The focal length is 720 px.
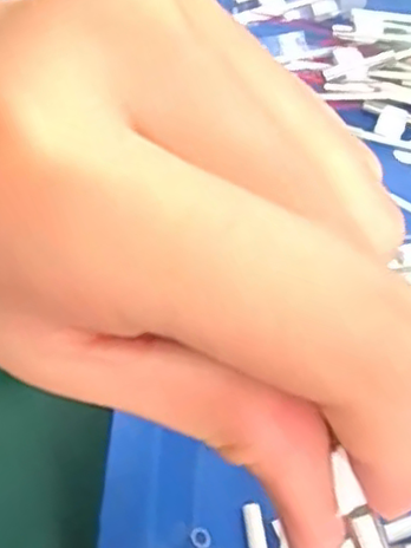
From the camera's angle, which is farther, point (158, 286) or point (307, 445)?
point (307, 445)

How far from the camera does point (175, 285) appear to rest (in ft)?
0.248

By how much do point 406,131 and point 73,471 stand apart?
0.516 feet

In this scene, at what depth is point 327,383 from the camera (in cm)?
8.1

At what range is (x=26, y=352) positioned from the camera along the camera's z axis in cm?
10.6

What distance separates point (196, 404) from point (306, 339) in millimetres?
36

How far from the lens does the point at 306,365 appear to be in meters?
0.080

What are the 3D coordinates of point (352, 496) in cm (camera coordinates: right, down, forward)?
(2.1, 3.2, 11.5)

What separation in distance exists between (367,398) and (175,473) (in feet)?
0.503

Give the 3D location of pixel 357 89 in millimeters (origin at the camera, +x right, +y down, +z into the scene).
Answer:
(50, -61, 238)

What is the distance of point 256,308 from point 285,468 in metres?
0.042

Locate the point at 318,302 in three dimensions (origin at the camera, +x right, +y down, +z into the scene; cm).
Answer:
(1.2, 0.3, 7.9)

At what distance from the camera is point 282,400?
0.108 meters

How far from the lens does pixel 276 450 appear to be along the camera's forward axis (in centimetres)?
11.1

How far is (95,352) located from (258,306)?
0.037m

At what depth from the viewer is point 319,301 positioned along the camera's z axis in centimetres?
7.9

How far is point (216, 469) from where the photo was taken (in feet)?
0.749

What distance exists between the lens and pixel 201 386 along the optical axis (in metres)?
0.110
